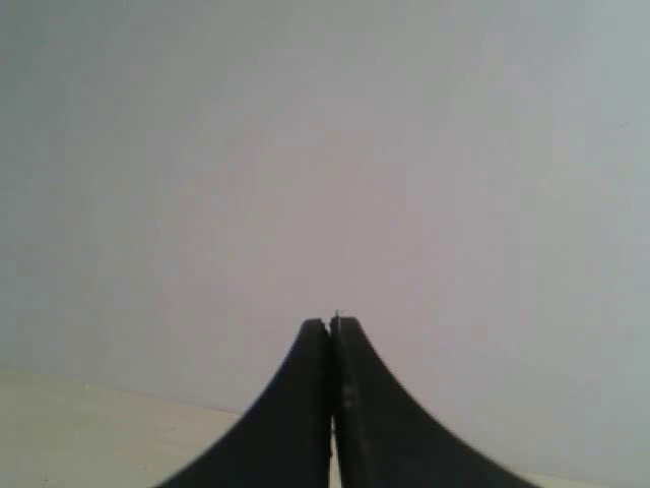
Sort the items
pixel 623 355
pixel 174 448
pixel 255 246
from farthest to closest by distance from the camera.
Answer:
pixel 623 355 > pixel 255 246 > pixel 174 448

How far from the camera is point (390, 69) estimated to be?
0.617m

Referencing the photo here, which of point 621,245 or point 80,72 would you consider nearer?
point 80,72

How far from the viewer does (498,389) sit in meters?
0.723

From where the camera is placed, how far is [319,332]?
0.350 feet

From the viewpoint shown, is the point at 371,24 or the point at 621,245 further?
the point at 621,245

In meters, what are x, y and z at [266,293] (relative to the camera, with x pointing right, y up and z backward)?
(-0.074, -0.094, -0.656)

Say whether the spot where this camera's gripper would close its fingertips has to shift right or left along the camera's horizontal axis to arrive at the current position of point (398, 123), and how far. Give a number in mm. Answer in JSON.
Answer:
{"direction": "right", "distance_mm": 94}

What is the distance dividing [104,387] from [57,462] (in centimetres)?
17.1

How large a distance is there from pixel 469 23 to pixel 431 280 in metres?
0.331

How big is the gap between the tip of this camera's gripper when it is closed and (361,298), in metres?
0.559

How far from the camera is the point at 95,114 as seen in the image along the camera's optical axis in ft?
1.944

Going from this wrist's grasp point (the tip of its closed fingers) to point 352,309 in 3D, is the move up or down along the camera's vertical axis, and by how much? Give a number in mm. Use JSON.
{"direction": "down", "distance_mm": 86}

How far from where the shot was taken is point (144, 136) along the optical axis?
0.603 m

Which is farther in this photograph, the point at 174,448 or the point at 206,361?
the point at 206,361

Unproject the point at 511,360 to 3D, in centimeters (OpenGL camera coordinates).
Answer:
(26.8, -19.8, -71.8)

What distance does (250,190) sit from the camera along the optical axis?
24.71 inches

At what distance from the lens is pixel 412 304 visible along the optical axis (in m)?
0.685

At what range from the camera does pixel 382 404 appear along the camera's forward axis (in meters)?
0.079

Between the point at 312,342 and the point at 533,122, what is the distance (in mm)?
638

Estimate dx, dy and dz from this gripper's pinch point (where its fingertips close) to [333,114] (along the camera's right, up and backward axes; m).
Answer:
(0.011, 0.164, -0.499)

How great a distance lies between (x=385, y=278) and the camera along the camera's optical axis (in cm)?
67.3

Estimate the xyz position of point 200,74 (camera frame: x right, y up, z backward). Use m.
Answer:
(-0.145, 0.173, -0.592)

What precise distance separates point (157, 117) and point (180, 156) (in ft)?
0.168

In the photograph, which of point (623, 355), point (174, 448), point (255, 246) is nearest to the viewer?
point (174, 448)

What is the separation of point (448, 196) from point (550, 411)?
35.8cm

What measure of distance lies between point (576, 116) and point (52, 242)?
2.254 feet
